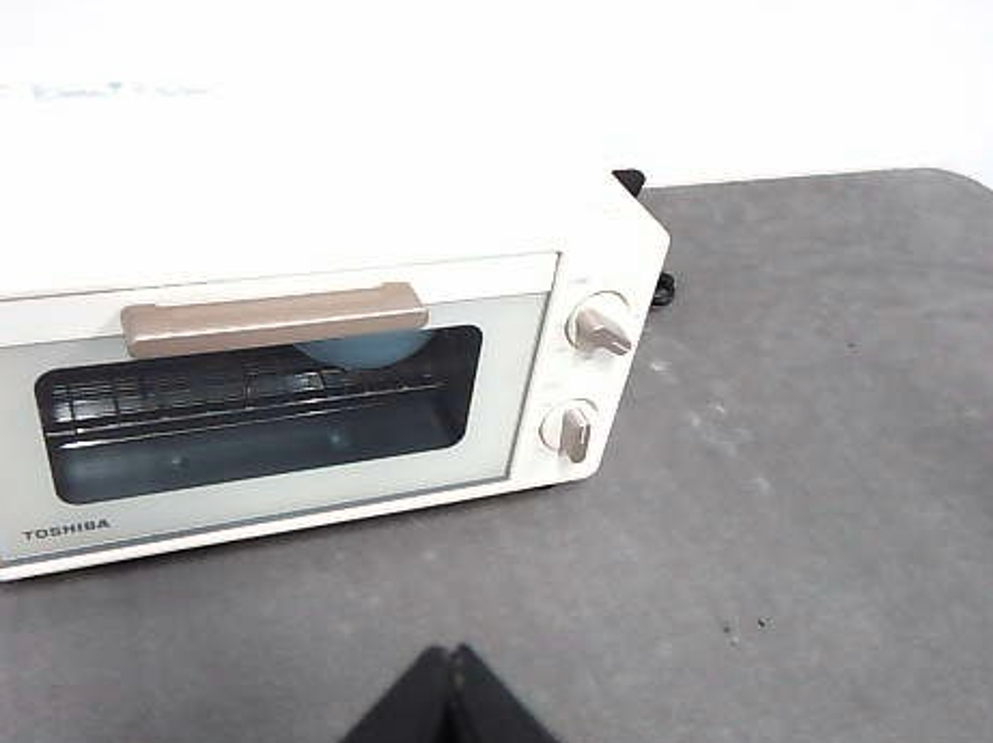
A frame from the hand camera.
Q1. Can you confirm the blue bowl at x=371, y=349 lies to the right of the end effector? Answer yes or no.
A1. no

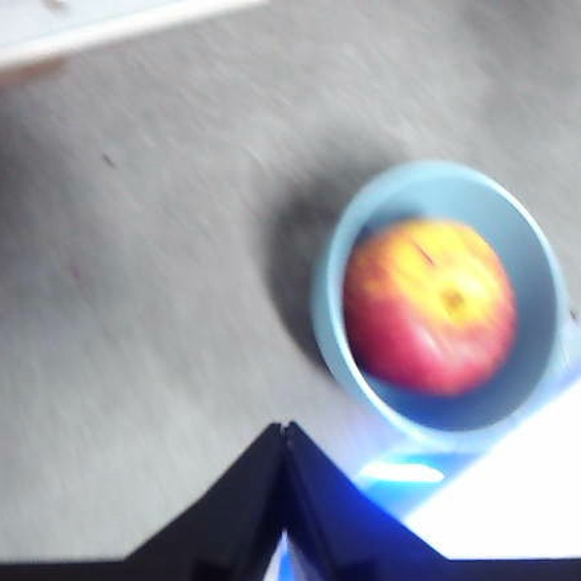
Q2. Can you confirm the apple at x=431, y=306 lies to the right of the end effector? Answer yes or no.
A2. yes

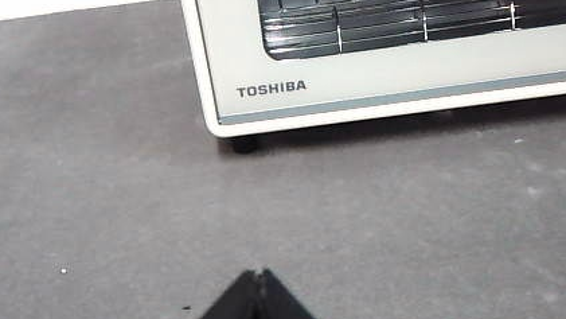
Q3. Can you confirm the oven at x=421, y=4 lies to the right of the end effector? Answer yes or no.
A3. yes

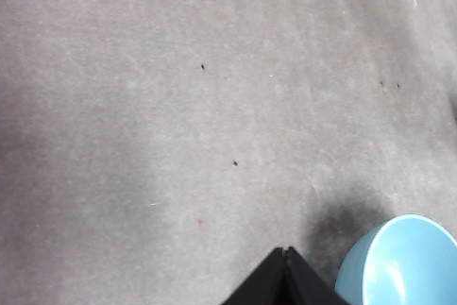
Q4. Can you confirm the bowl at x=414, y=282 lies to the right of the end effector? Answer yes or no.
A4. yes

